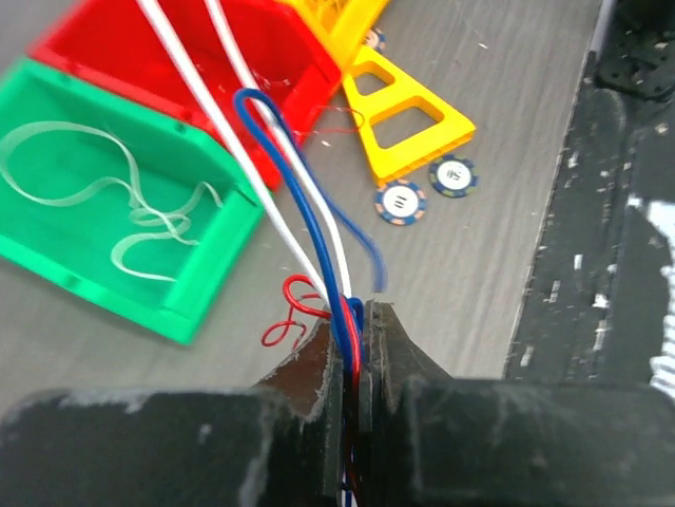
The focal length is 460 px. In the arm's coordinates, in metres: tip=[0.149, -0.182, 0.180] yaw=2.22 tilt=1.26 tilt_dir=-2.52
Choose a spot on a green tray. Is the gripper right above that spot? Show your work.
Green tray: pixel (60, 240)
Spot straight below the gripper: (345, 379)
Gap right in the picture: about -0.212 m
Gap up in the picture: about 0.097 m
Picture right, in the arm's axes = (cos(yaw), sin(yaw)) = (cos(2.22), sin(2.22)) = (-0.605, 0.797)
Picture up, in the arm's axes = (-sin(yaw), cos(yaw)) = (-0.797, -0.605)
Move = gap right * picture right + gap up * picture up = -0.212 * (-0.605, 0.797) + 0.097 * (-0.797, -0.605) = (0.051, -0.228) m
Target = tip + move = (0.149, -0.182) + (0.051, -0.228) = (0.200, -0.410) m
Length of the move = sqrt(0.051^2 + (-0.228)^2) = 0.234 m
Lined up (within 0.02 m)? 0.234 >= 0.02, so no
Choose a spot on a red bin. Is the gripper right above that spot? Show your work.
Red bin: pixel (103, 47)
Spot straight below the gripper: (345, 379)
Gap right in the picture: about -0.190 m
Gap up in the picture: about 0.237 m
Picture right, in the arm's axes = (cos(yaw), sin(yaw)) = (cos(2.22), sin(2.22)) = (-0.605, 0.797)
Picture up, in the arm's axes = (-sin(yaw), cos(yaw)) = (-0.797, -0.605)
Move = gap right * picture right + gap up * picture up = -0.190 * (-0.605, 0.797) + 0.237 * (-0.797, -0.605) = (-0.074, -0.295) m
Target = tip + move = (0.149, -0.182) + (-0.074, -0.295) = (0.075, -0.477) m
Length of the move = sqrt((-0.074)^2 + (-0.295)^2) = 0.304 m
Lined up (within 0.02 m)? 0.304 >= 0.02, so no
